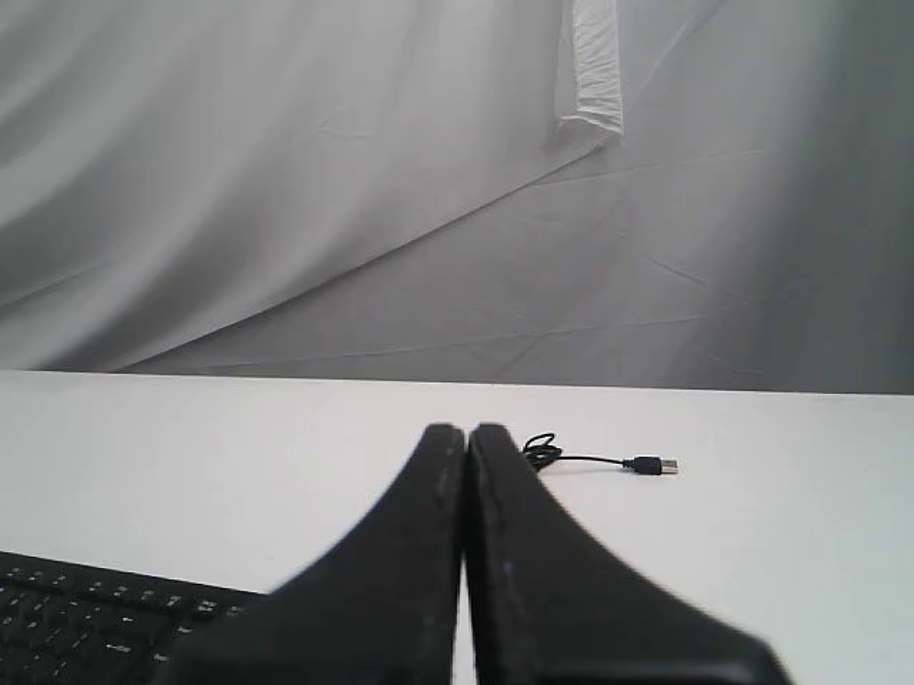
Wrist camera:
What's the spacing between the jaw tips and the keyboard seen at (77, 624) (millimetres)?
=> 380
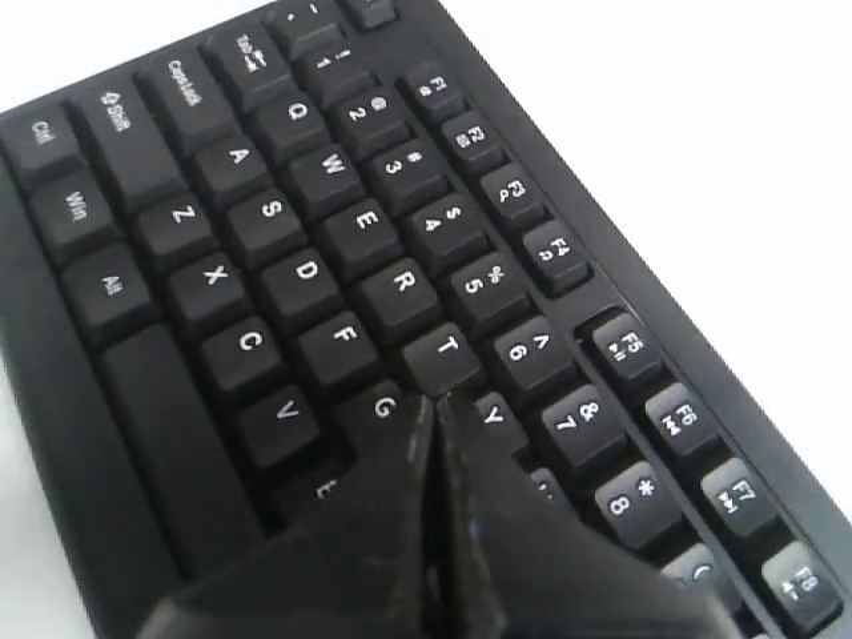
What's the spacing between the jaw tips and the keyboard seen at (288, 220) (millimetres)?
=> 74
